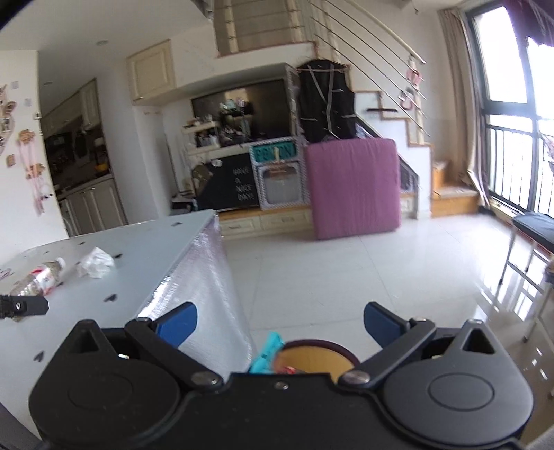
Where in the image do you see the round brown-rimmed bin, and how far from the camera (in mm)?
(317, 358), 531 mm

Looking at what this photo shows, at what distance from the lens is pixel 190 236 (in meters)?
0.556

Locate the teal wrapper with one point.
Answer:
(265,357)

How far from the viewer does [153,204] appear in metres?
2.224

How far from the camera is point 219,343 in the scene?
0.569 meters

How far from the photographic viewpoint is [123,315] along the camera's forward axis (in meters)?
0.314

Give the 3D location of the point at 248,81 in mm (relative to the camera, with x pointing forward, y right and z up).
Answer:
(2129, -329, 1522)

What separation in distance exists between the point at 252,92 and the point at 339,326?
7.030 feet

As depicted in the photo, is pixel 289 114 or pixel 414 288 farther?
pixel 289 114

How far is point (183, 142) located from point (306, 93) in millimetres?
1383

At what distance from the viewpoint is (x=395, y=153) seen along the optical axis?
1.774 m

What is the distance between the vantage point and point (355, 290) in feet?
4.760

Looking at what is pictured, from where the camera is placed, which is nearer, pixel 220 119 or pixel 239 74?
pixel 239 74

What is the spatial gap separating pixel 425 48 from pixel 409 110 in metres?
1.013

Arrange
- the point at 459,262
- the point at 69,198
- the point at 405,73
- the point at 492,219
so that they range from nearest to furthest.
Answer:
the point at 459,262, the point at 405,73, the point at 492,219, the point at 69,198

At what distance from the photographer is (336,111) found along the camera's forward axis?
1.770 metres

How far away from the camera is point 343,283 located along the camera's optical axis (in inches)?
60.59

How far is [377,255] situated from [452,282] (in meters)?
0.573

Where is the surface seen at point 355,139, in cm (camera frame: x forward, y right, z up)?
(183.8, 55.5, 78.3)
